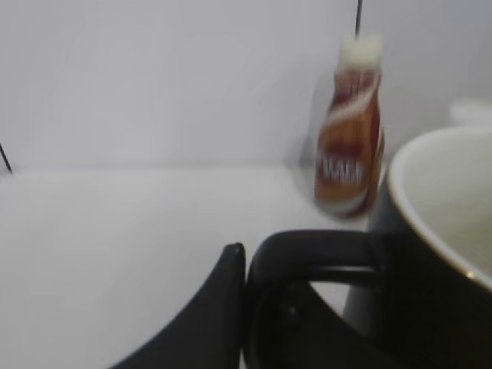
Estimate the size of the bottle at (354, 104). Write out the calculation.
Actual size: about 15.3 cm
Endpoints: (343, 217), (361, 36)
Apparent size = sqrt((361 - 343)^2 + (217 - 36)^2) = 182 px
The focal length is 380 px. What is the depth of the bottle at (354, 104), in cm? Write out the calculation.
Distance = focal length * actual size / apparent size = 380 * 15.3 / 182 = 31.9 cm
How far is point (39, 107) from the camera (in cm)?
41.4
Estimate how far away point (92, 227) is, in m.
0.351
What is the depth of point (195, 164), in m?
0.441
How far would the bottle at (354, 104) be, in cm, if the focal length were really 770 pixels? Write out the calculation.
Distance = focal length * actual size / apparent size = 770 * 15.3 / 182 = 64.7 cm
